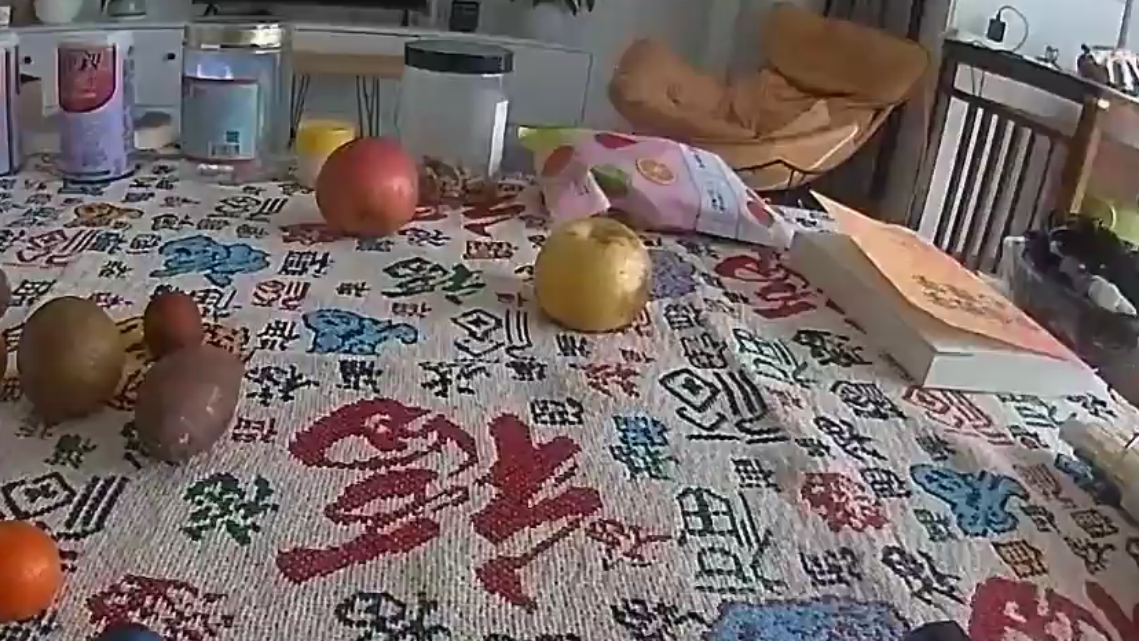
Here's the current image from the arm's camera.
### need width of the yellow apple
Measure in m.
0.062 metres.

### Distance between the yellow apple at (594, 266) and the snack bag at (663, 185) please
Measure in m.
0.202 metres.

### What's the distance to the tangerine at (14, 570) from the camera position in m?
0.218 metres.

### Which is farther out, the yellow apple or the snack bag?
The snack bag.

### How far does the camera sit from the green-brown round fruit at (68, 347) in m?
0.308 metres.

